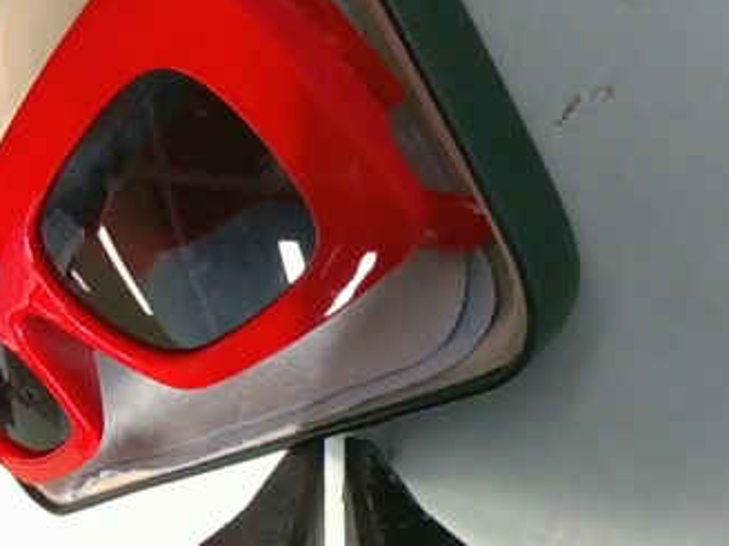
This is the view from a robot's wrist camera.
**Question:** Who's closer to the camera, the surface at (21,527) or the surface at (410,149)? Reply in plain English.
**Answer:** Between the surface at (21,527) and the surface at (410,149), the one that comes first in depth is the surface at (410,149).

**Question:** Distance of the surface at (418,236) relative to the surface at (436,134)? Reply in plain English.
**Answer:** A straight line from the surface at (436,134) to the surface at (418,236) would be 1.3 centimeters long.

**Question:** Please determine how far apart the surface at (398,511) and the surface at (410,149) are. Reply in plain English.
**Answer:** The distance separating the surface at (398,511) and the surface at (410,149) is roughly 4.4 centimeters.

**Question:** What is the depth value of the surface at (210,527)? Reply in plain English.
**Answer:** The surface at (210,527) sits 19.0 centimeters from the camera.

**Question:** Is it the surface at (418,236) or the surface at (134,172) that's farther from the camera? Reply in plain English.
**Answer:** Between the surface at (418,236) and the surface at (134,172), the one lying at greater depth is the surface at (134,172).

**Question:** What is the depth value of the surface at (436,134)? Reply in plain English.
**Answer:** The depth at the surface at (436,134) is 10.3 centimeters.

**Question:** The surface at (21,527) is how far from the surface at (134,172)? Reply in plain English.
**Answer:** The surface at (134,172) and the surface at (21,527) sit about 18.6 centimeters from each other.

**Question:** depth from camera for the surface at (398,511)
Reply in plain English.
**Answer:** As far as I can tell, the surface at (398,511) is 10.4 centimeters from the camera.

